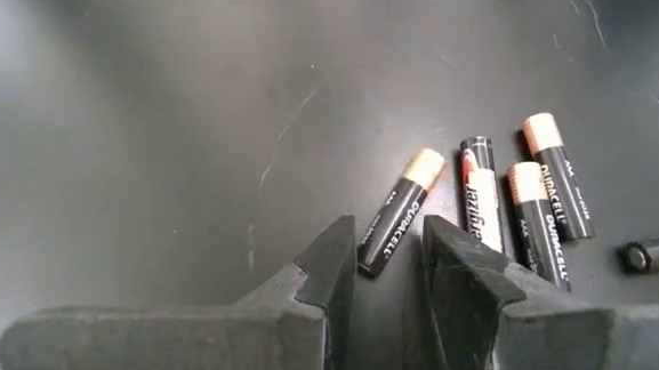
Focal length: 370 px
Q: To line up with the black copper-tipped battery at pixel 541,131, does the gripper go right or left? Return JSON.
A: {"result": "right"}
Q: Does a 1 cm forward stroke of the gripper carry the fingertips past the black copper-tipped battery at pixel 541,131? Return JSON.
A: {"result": false}
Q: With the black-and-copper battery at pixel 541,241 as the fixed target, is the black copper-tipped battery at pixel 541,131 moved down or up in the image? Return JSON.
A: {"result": "down"}
